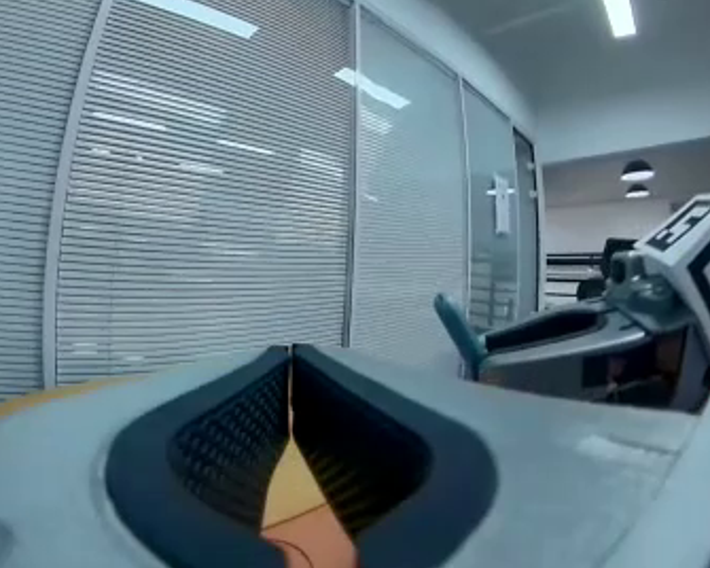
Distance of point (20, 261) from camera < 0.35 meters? No.
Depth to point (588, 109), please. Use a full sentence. From where the picture was taken, point (588, 109) is about 3.11 meters away.
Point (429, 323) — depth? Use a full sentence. From the look of it, point (429, 323) is 1.95 meters from the camera.
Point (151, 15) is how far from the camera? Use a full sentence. In camera coordinates, point (151, 15) has a depth of 0.66 meters.
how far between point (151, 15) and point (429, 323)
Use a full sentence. The estimated distance from point (429, 323) to point (151, 15) is 2.00 meters.
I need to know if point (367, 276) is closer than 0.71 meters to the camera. No.
